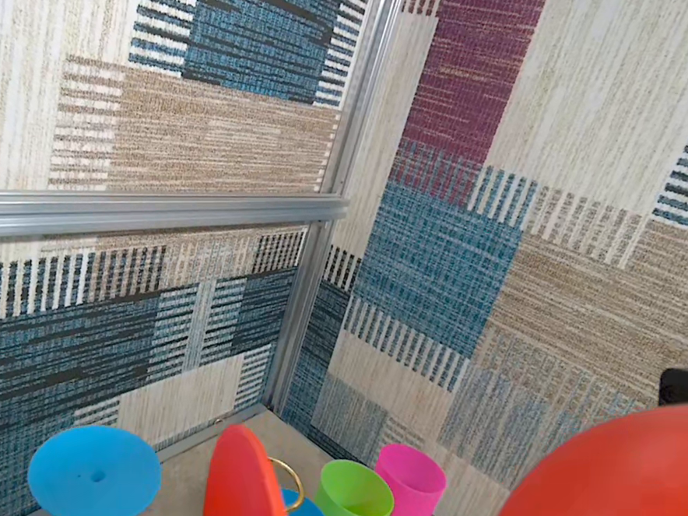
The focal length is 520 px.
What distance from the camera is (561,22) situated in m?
0.71

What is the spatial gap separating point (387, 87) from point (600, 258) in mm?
375

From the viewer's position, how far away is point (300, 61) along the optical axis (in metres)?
0.72

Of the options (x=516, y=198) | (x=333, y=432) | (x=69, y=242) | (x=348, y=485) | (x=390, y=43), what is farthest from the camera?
(x=333, y=432)

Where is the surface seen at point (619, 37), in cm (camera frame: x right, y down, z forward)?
(31.1, -23.7, 68.2)

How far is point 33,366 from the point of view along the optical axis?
53.9 centimetres

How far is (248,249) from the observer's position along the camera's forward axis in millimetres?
790

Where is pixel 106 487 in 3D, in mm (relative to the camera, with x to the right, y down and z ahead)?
(-139, 125, 280)

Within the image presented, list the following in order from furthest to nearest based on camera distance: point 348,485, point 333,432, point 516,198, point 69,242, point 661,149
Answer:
point 333,432 → point 516,198 → point 661,149 → point 348,485 → point 69,242

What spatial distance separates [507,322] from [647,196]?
0.719ft

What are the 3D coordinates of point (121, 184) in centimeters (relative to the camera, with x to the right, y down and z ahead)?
(-24.8, -7.5, 54.8)

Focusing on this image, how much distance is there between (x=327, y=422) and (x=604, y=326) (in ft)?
1.57

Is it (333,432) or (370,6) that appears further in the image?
(333,432)

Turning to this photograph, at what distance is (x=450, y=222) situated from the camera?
808mm

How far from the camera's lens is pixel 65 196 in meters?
0.45

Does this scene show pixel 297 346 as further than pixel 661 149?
Yes

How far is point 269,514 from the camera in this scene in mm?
90

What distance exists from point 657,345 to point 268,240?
0.53m

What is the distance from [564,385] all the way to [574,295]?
0.12m

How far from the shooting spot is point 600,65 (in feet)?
2.28

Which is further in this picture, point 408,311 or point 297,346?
point 297,346

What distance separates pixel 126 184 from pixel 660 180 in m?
0.61

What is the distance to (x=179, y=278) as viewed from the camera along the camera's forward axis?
68.7 centimetres
